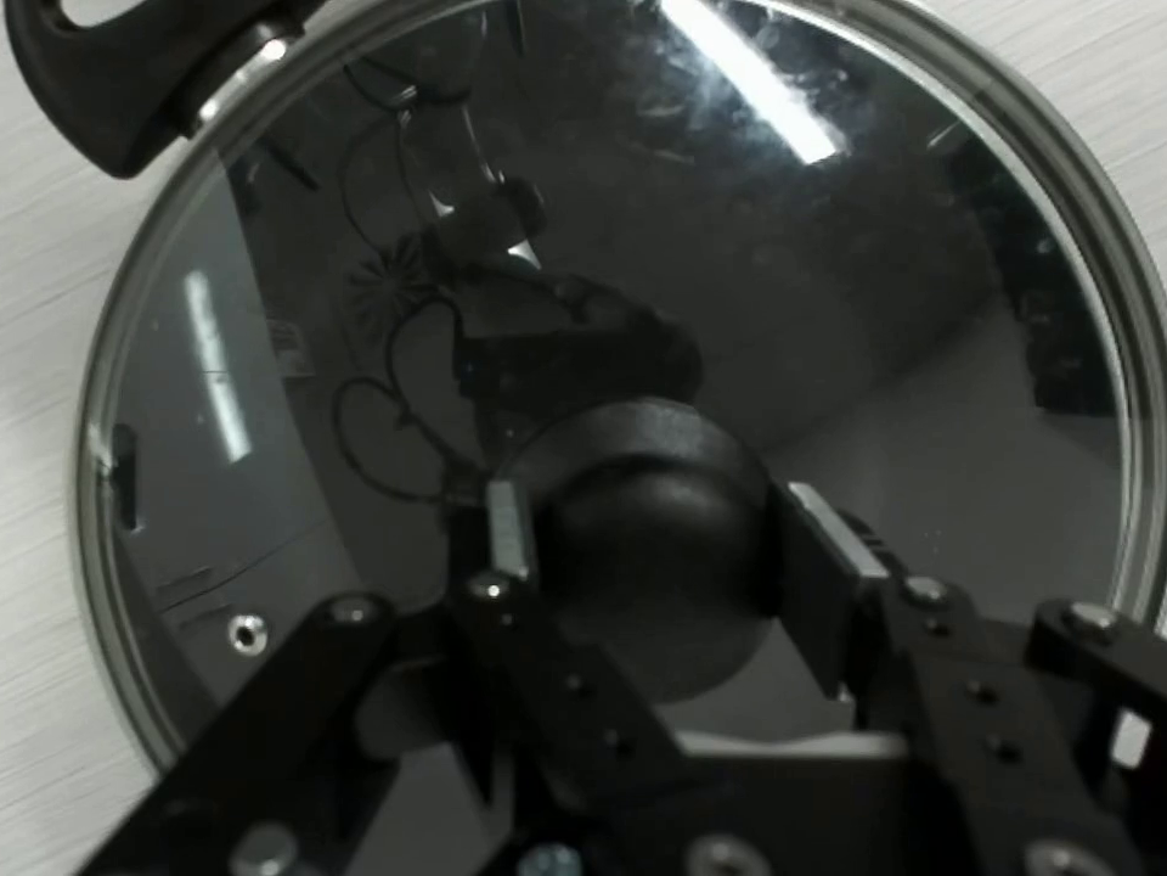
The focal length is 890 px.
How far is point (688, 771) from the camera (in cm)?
8.5
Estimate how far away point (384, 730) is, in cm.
11.4
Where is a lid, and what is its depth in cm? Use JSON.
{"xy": [525, 211], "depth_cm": 20.2}
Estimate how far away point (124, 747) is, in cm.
32.7
